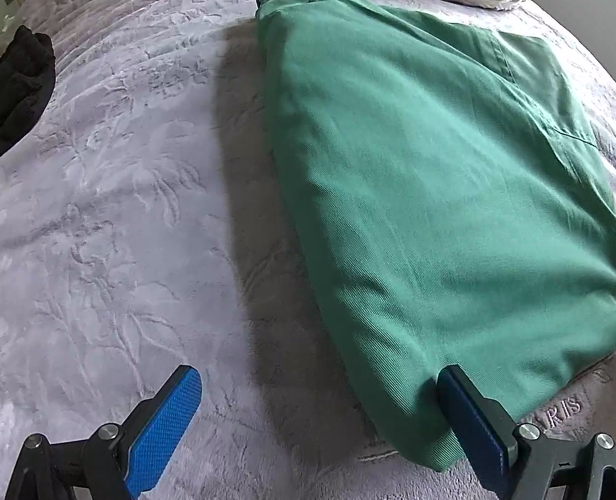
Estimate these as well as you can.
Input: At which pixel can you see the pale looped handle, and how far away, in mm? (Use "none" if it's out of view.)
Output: none
Input: Point to a green garment, then give the depth in mm. (Use "none" if it's out of view.)
Output: <438, 183>, 139 mm
Input: I want the one farther from the camera, point <335, 360> or the grey-lilac plush bedspread near <93, 241>. Reply in plain English. (Use "none" if it's out of view.)
Output: The more distant is the grey-lilac plush bedspread near <93, 241>.
Input: how far away is point <465, 145> from the camera in this shot
Reply in plain English.
Output: 152 mm.
